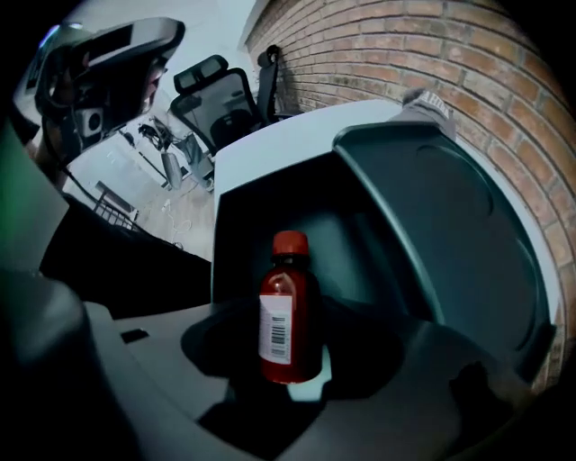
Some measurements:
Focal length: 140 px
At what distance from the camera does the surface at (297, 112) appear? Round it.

0.62m

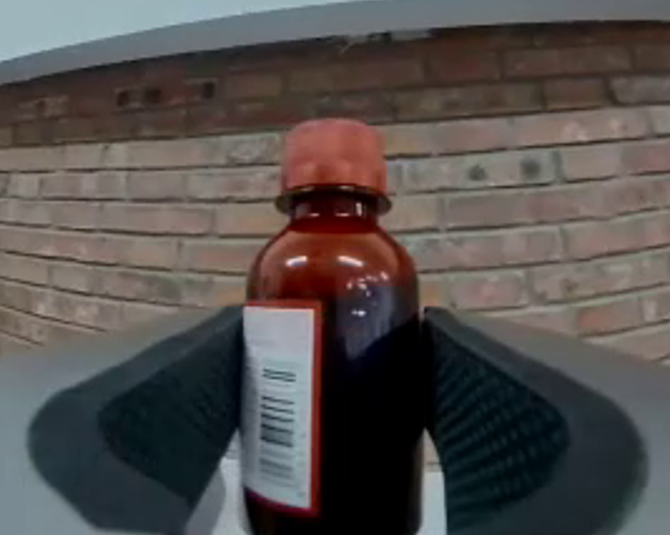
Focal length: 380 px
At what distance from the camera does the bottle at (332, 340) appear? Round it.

0.11m

